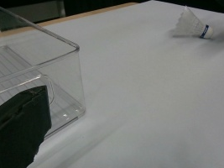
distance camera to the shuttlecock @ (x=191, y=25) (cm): 36
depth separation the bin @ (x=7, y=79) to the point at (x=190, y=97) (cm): 10
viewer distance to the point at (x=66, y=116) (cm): 19
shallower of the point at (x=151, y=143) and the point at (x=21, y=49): point at (x=151, y=143)
